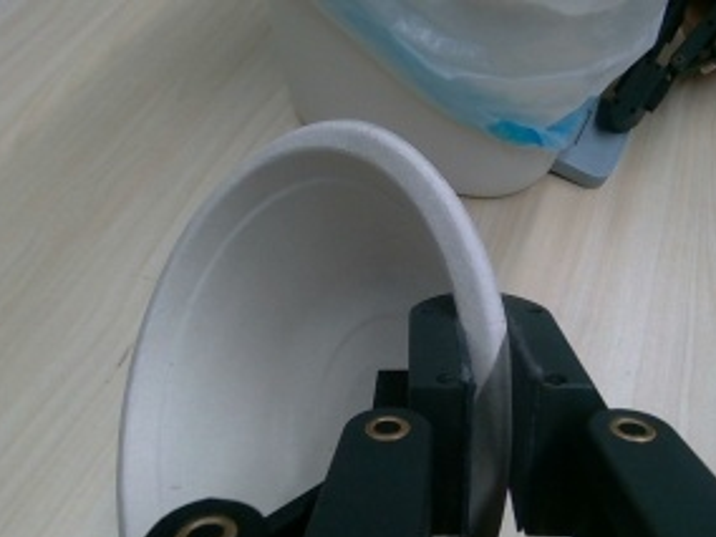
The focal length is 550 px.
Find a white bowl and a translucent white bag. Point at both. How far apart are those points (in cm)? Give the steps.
White bowl: at (341, 86), depth ≈ 28.4 cm
Translucent white bag: at (513, 61), depth ≈ 22.6 cm
Difference across the image ≈ 8.1 cm
Depth difference = 28.4 − 22.6 = 5.8 cm
Straight-line distance = √(difference across the image² + depth difference²) = √(8.1² + 5.8²) = 10.0 cm
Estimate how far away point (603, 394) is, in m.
0.266
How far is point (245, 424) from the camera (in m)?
0.190
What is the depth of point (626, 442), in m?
0.068
